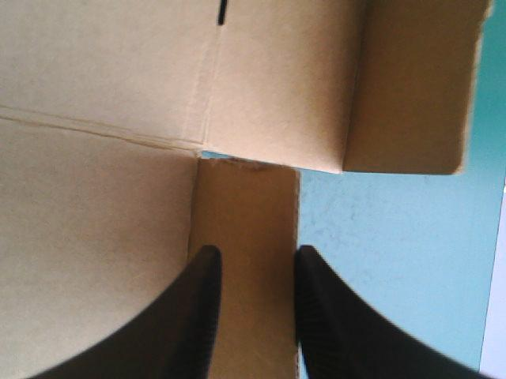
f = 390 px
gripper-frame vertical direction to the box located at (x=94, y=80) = up
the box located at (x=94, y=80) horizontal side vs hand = left
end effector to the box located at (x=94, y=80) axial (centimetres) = 6.3
